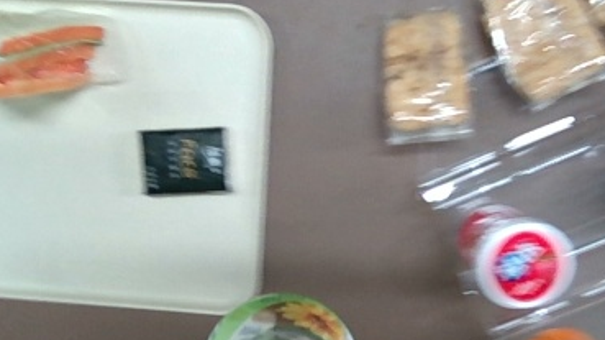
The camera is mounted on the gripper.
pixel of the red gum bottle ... column 520, row 260
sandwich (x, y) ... column 18, row 51
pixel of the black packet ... column 184, row 158
